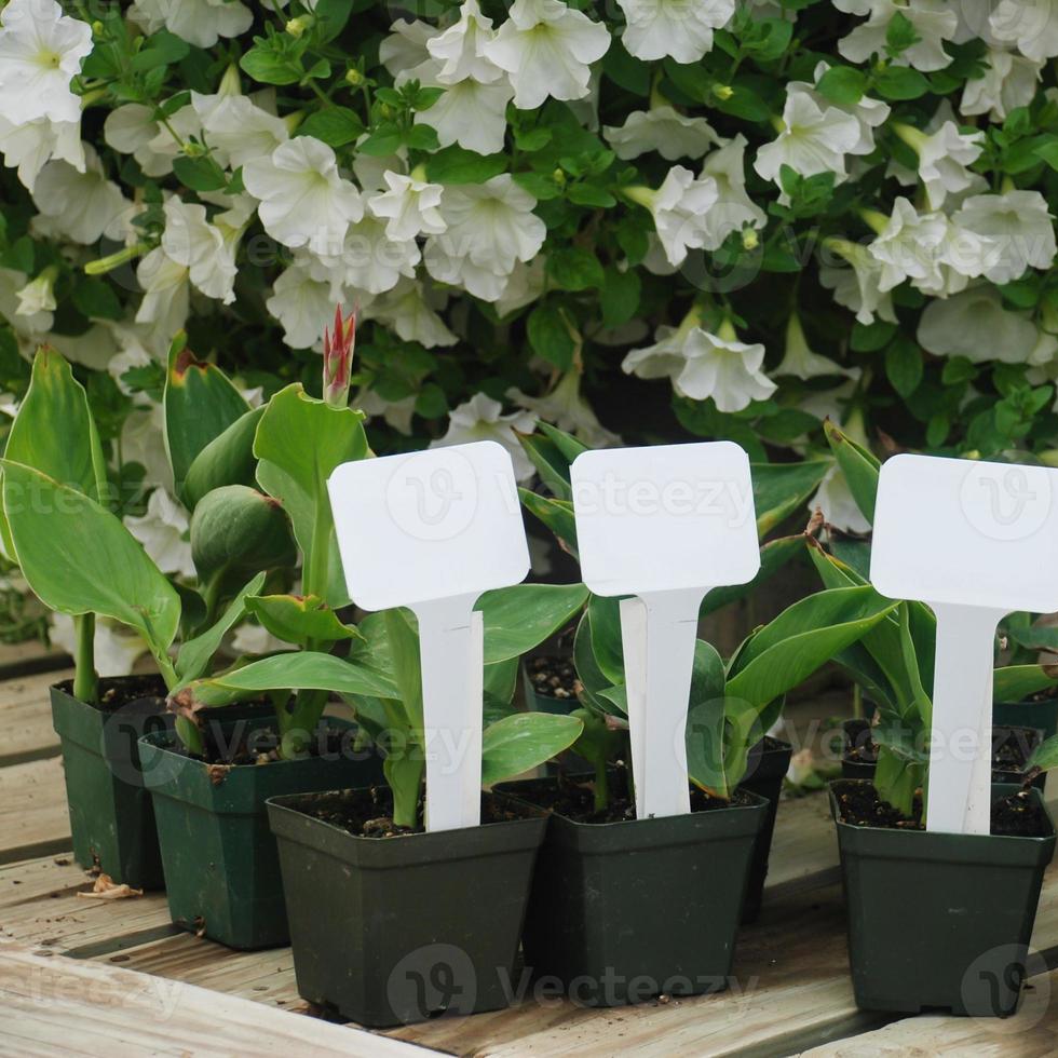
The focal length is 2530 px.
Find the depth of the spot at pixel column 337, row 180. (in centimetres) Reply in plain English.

I'd estimate 121.5 cm.

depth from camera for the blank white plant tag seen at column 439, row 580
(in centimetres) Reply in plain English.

Approximately 98.5 cm.

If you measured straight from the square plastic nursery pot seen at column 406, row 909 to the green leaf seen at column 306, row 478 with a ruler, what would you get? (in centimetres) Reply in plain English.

Estimated: 19.0 cm.

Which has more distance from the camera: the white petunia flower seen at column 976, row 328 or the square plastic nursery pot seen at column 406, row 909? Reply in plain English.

The white petunia flower is further away.

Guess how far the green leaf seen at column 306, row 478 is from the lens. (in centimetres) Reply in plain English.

Close to 105.8 cm.

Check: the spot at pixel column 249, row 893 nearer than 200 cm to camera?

Yes

